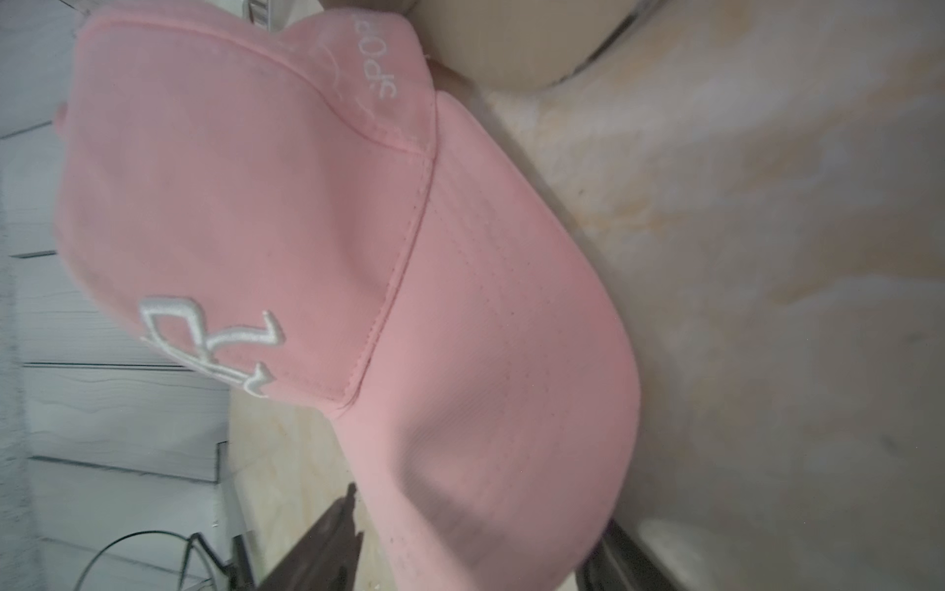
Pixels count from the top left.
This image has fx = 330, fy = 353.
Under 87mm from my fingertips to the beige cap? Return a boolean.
False
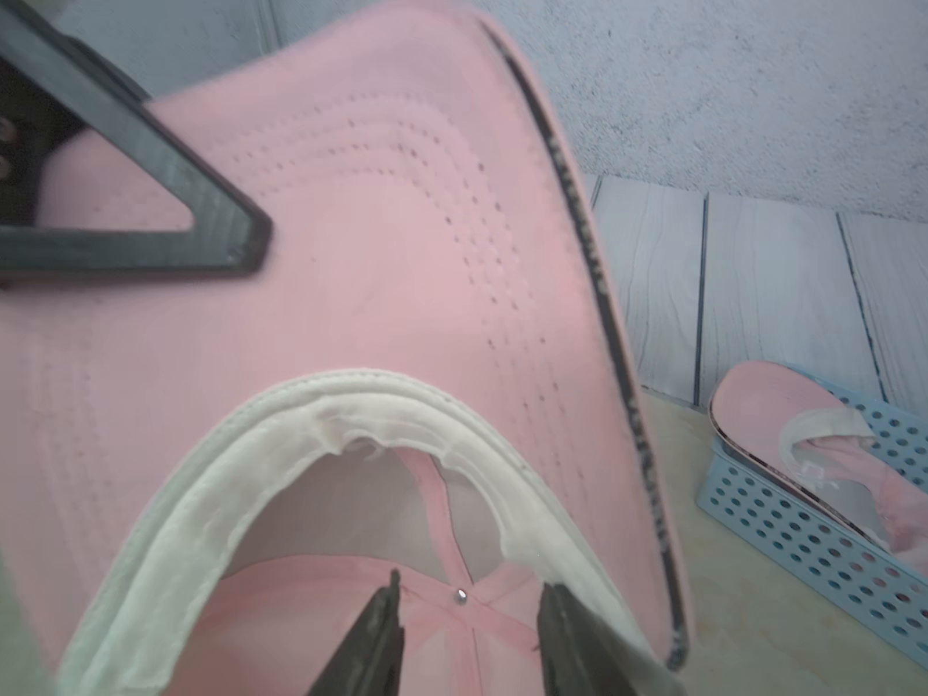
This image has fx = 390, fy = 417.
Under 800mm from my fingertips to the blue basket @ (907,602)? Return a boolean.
True
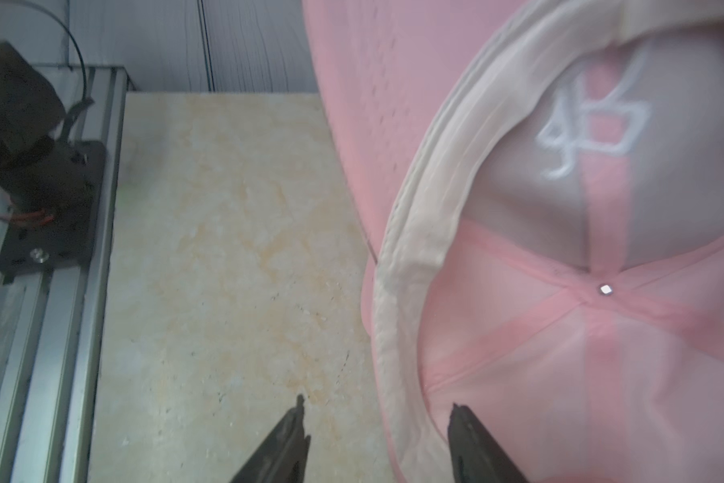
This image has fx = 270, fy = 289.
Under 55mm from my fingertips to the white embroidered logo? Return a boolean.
False
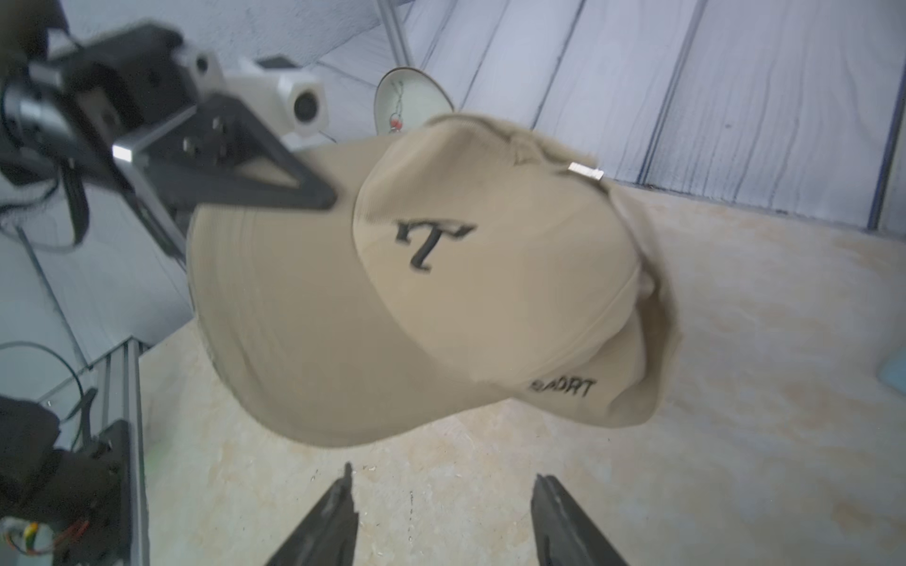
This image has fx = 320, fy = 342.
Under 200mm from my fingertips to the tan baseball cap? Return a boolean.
True
